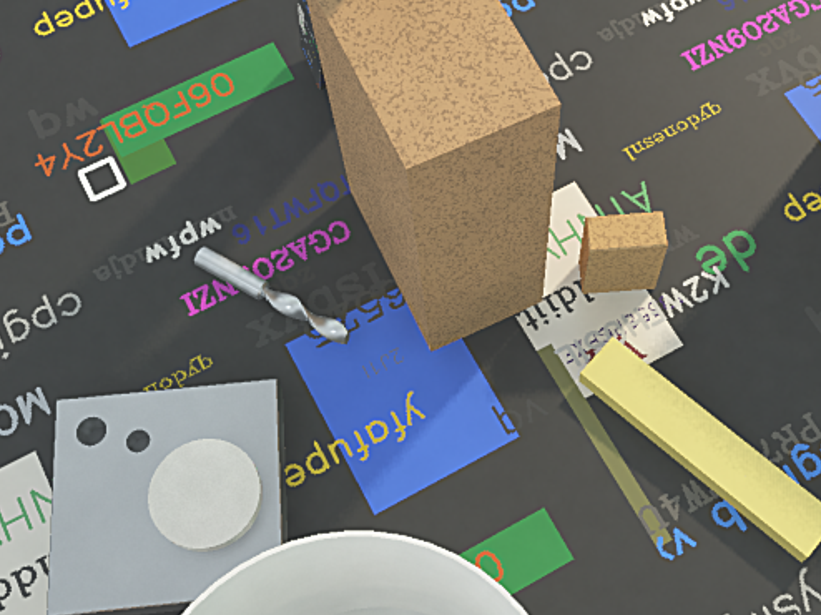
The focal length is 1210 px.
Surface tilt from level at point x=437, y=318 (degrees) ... 90°
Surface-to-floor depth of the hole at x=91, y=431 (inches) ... 0.6 in
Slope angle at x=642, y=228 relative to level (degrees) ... 0°
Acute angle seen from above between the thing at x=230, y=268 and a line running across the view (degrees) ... 32°
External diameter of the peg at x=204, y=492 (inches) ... 1.9 in
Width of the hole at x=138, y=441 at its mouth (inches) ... 0.4 in
